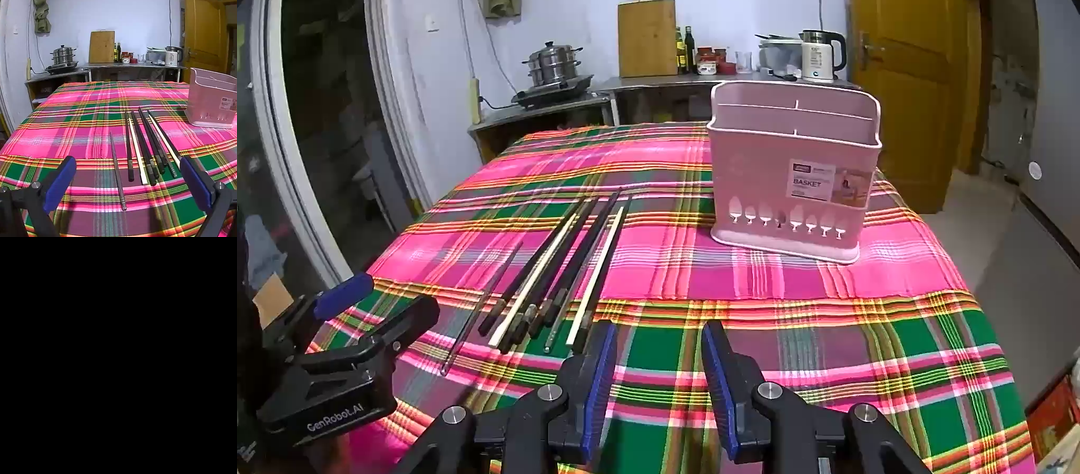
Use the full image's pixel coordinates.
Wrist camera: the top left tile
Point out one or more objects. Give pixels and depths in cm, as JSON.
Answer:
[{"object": "pink basket", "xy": [213, 100], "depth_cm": 26.4}]

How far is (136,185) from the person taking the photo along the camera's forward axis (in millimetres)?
175

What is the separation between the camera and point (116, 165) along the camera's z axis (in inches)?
8.37

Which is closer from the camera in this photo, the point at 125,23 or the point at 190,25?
the point at 190,25

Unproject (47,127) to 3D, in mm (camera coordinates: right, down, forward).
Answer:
(-187, 24, 316)

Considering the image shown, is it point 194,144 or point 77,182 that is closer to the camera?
point 77,182

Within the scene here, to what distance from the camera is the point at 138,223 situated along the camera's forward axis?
0.400ft

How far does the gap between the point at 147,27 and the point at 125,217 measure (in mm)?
1927

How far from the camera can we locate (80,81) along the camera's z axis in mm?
1325

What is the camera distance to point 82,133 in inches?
11.59

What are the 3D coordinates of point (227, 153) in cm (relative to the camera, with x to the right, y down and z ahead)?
(22.7, 7.3, 20.3)

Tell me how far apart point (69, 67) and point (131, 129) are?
118.3 centimetres

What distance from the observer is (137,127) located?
1.007 feet

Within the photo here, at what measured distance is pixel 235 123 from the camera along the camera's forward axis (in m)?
0.289

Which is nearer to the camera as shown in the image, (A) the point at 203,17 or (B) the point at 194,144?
(B) the point at 194,144

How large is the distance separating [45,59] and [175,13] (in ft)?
6.381

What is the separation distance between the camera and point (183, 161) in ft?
0.317

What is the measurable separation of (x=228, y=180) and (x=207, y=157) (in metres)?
0.066
